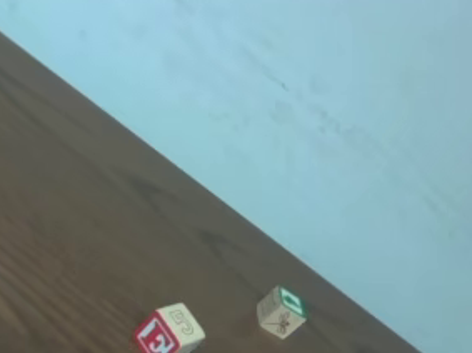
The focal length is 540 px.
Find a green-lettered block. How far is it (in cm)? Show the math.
Position in the image: (282, 312)
Opposite edges: (263, 330), (296, 297)
Apparent span = √((296 − 263)² + (330 − 297)²) = 47 px
Real span ≈ 4.1 cm
Depth = focal length × real span / apparent span = 540 × 4.1 / 47 = 47.1 cm
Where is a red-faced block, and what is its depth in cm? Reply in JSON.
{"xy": [159, 338], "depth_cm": 35.7}
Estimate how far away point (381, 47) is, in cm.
57.4
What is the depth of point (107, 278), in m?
0.402
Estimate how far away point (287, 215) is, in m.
0.661
